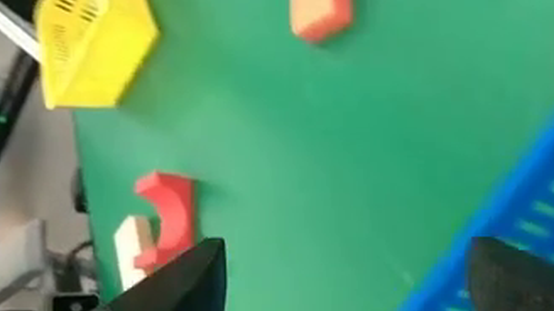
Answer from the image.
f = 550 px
* **lens-to-point at (176, 279) distance:** 83 millimeters
* **distance between the point at (176, 279) and the point at (102, 127):** 457 millimeters
* **the point at (544, 156) distance to camera:** 134 millimeters
* **Euclidean distance the point at (166, 78) to the point at (439, 43):** 252 millimeters
* **camera depth of the point at (166, 78):** 433 millimeters
* **the point at (102, 127) distance from lens:** 513 millimeters
